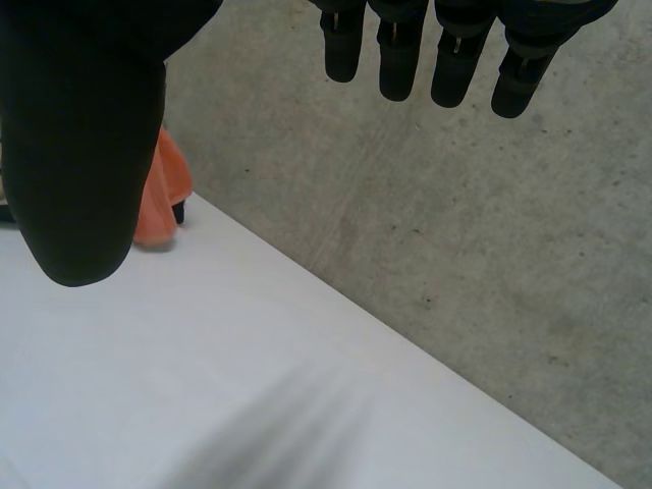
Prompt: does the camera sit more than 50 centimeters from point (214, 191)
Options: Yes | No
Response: Yes

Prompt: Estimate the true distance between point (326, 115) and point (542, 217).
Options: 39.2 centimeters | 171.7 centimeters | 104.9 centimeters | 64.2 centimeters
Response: 39.2 centimeters

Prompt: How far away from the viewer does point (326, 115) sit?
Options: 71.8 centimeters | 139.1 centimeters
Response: 71.8 centimeters

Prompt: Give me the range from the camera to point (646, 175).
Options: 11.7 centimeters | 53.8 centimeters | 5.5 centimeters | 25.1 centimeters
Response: 53.8 centimeters

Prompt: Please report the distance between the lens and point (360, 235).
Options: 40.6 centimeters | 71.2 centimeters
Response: 71.2 centimeters

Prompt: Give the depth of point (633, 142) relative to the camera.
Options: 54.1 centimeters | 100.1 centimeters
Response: 54.1 centimeters

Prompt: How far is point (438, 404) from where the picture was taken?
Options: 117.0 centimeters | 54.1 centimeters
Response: 54.1 centimeters

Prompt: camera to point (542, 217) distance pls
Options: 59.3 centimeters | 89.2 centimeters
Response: 59.3 centimeters

